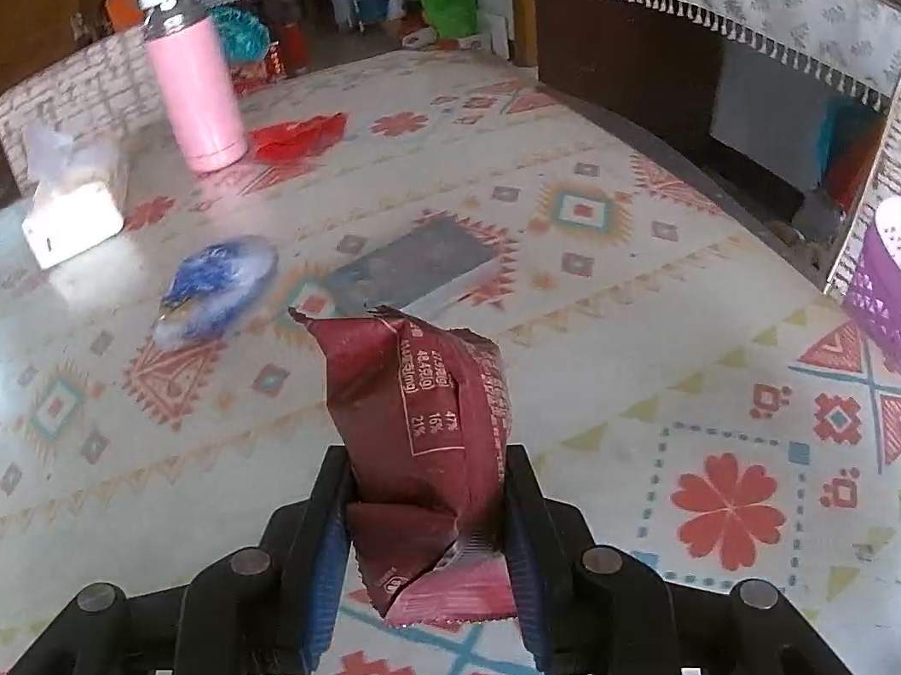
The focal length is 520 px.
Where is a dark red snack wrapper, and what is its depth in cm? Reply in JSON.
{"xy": [418, 406], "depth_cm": 9.9}
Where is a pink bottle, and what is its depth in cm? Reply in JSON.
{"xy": [186, 55], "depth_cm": 37.4}
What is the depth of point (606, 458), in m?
0.21
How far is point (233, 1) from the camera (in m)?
2.28
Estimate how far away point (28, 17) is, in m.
2.26
